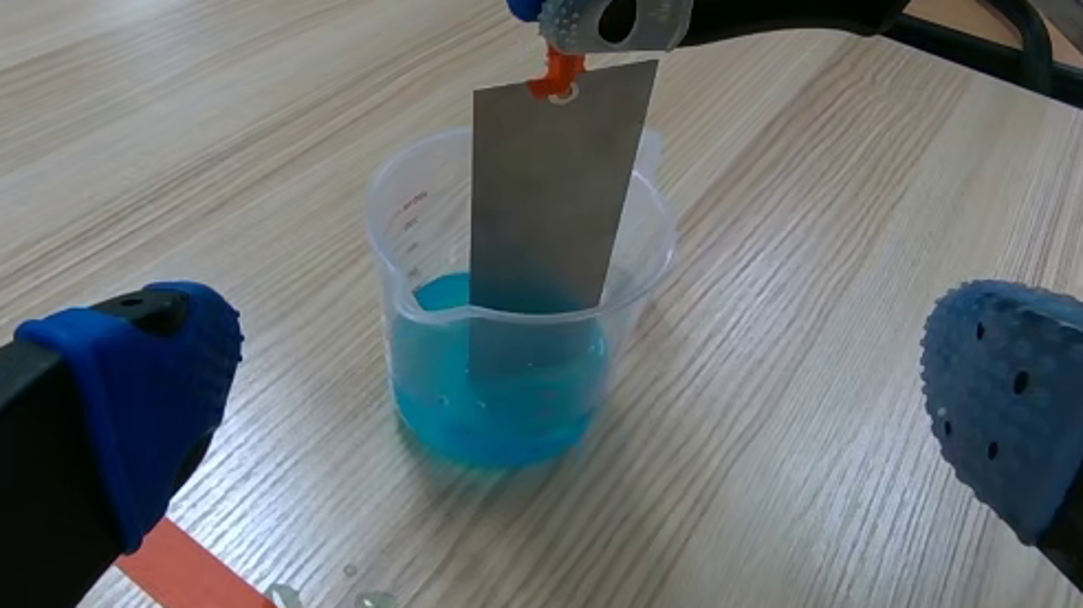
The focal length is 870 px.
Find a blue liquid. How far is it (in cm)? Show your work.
Position in the image: (509, 410)
Edges: (395, 391), (602, 395)
Span in the image = √((602 - 395)² + (395 - 391)²) = 207 px
Actual span ≈ 6.9 cm
Depth = focal length × actual span / span in the image = 870 × 6.9 / 207 = 29.0 cm
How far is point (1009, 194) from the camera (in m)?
0.452
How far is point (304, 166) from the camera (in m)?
0.407
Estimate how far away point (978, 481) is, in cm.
9.3
